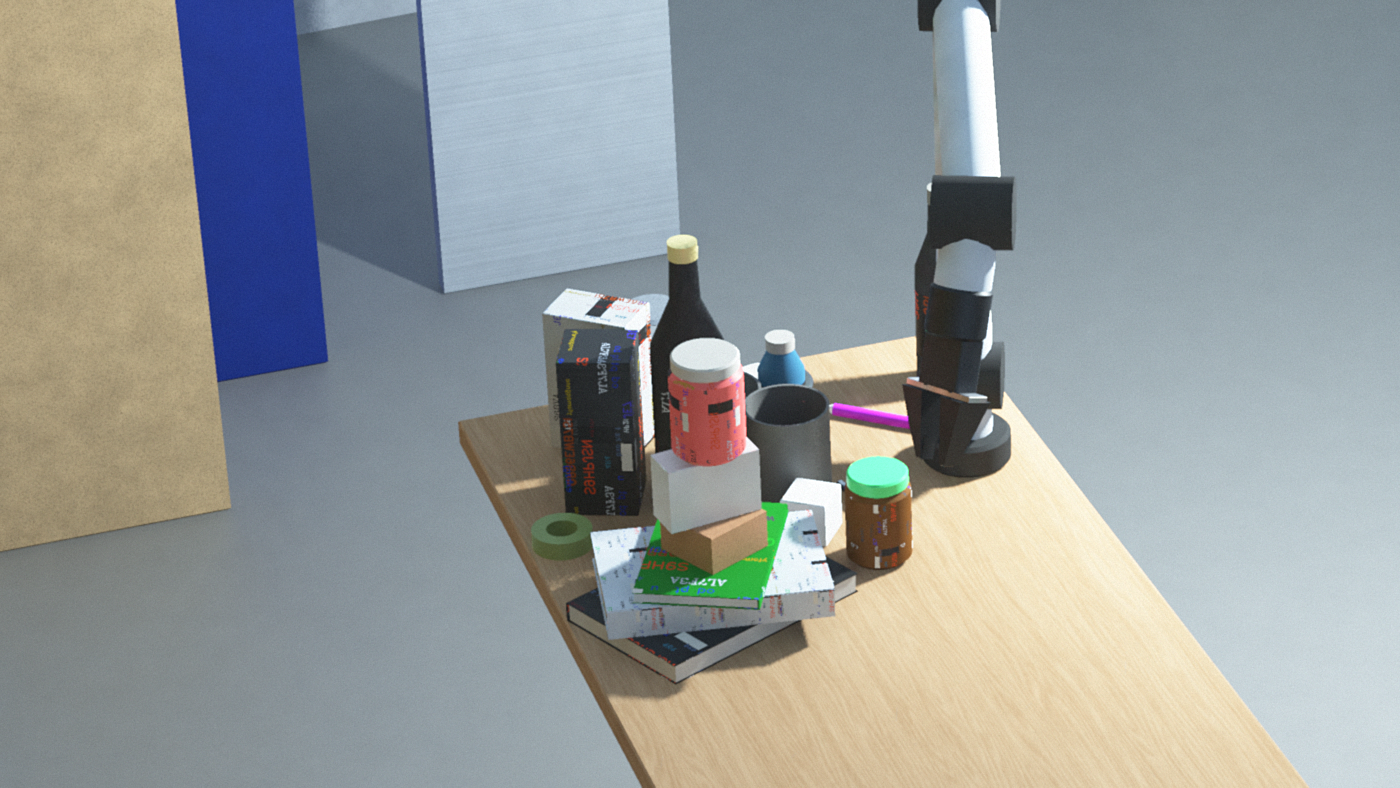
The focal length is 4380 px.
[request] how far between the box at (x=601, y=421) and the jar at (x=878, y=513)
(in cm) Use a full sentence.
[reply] The estimated distance from the jar at (x=878, y=513) to the box at (x=601, y=421) is 31 centimetres.
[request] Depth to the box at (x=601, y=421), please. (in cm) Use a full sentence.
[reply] The distance from the camera to the box at (x=601, y=421) comes out to 441 centimetres.
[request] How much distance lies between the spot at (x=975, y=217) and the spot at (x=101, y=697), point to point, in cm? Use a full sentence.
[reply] Between the spot at (x=975, y=217) and the spot at (x=101, y=697), the distance is 169 centimetres.
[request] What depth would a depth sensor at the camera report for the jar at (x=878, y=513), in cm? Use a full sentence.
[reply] From where the picture was taken, the jar at (x=878, y=513) is about 431 centimetres away.
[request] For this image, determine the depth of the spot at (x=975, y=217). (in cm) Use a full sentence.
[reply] The camera sees the spot at (x=975, y=217) at a depth of 406 centimetres.
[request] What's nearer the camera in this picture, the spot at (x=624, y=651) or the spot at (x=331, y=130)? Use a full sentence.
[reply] Of the spot at (x=624, y=651) and the spot at (x=331, y=130), the shallower in depth is the spot at (x=624, y=651).
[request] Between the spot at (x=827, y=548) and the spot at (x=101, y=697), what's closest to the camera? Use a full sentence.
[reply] Of the spot at (x=827, y=548) and the spot at (x=101, y=697), the shallower in depth is the spot at (x=827, y=548).
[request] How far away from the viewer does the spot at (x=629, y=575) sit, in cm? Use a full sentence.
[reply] Looking through the camera, the spot at (x=629, y=575) is about 426 centimetres away.
